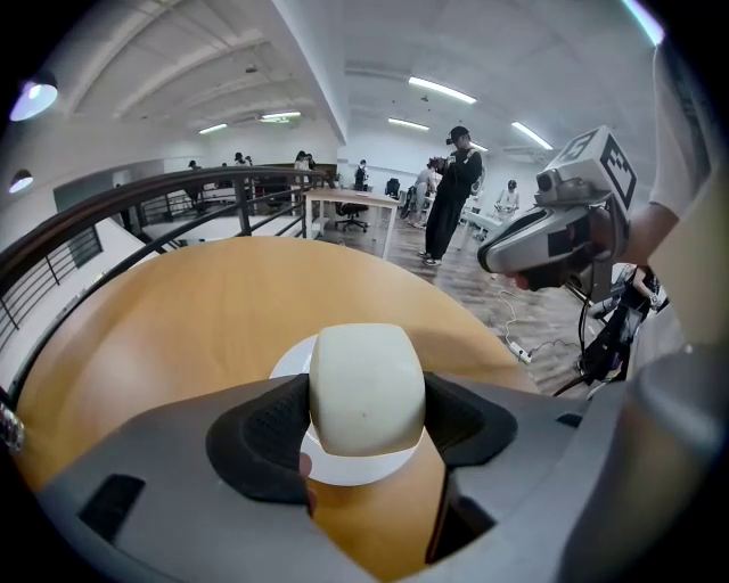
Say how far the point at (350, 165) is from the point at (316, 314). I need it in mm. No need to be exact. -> Straight line: 6578 mm.
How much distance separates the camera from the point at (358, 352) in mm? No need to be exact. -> Roughly 80 mm.
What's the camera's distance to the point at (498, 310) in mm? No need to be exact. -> About 1691 mm.
